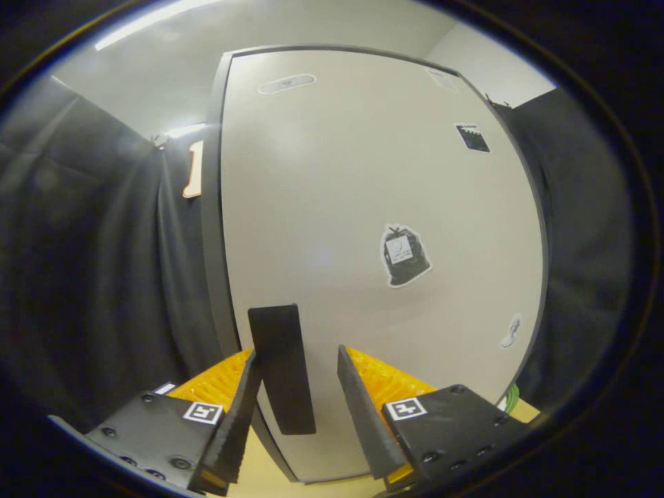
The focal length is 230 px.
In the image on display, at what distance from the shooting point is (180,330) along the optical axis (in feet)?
2.153

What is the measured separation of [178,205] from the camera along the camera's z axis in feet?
2.452

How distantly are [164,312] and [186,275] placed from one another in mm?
193

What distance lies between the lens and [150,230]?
667 millimetres

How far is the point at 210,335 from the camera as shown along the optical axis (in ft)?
2.185

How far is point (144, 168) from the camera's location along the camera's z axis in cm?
66.8

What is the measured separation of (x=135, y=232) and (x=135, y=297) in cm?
27.7

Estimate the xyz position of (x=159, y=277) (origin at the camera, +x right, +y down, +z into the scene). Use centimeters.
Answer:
(-64.1, 11.6, 66.5)

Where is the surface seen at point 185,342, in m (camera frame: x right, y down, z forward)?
(-0.543, 0.403, 0.654)

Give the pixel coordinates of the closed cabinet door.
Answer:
[366, 207]

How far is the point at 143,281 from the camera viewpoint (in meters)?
0.596

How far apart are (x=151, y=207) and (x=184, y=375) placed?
2.613 feet

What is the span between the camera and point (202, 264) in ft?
2.348

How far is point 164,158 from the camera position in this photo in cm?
79.5
